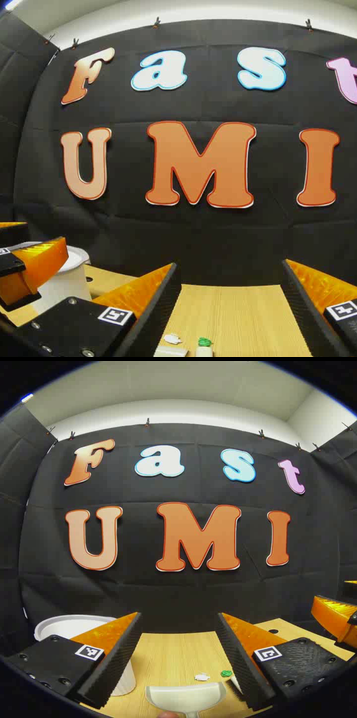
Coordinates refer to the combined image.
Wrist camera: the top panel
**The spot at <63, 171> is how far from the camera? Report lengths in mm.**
Roughly 683 millimetres

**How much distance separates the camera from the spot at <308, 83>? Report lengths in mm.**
Roughly 463 millimetres

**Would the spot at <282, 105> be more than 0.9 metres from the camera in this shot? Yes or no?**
No

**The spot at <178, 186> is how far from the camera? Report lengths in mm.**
Roughly 571 millimetres

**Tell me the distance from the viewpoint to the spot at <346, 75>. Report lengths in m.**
Roughly 0.42 metres

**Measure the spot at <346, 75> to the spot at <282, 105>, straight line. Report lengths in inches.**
Roughly 12 inches

